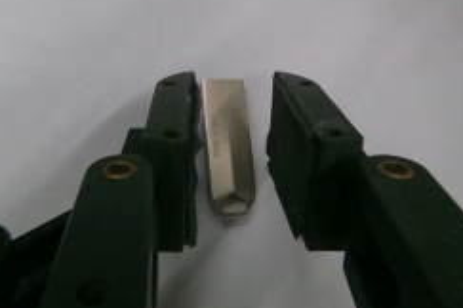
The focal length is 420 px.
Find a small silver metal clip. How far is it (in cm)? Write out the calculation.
Pixel: (229, 156)
Opposite edges: (224, 81), (233, 217)
Size in the image = √((233 - 224)² + (217 - 81)²) = 136 px
Physical size ≈ 3.7 cm
Depth = focal length × physical size / size in the image = 420 × 3.7 / 136 = 11.4 cm
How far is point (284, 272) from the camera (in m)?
0.11
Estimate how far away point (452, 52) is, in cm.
14.1
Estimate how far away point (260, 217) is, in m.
0.11
